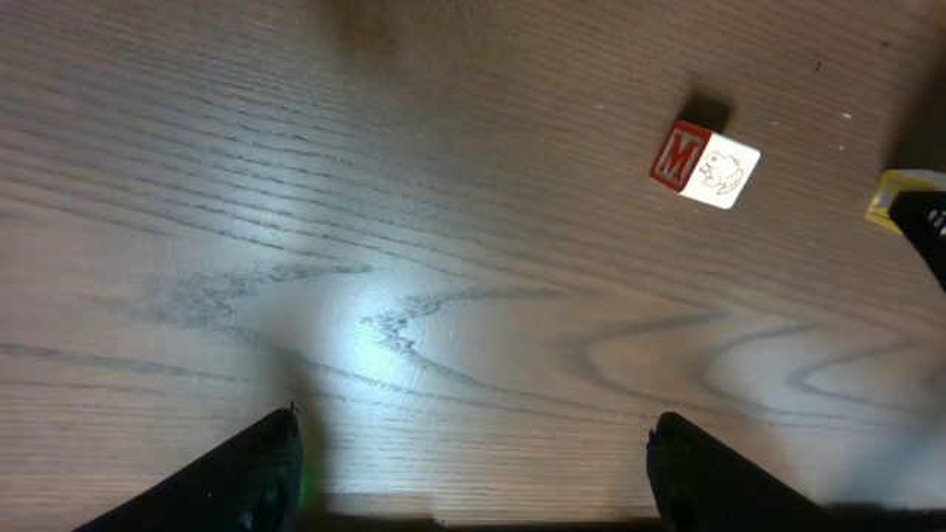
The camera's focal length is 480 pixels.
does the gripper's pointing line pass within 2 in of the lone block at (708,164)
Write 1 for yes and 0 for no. 0
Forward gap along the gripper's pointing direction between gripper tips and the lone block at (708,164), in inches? 5.6 in.
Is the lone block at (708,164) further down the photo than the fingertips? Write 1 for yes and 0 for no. 0.
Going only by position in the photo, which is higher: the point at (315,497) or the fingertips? The fingertips.
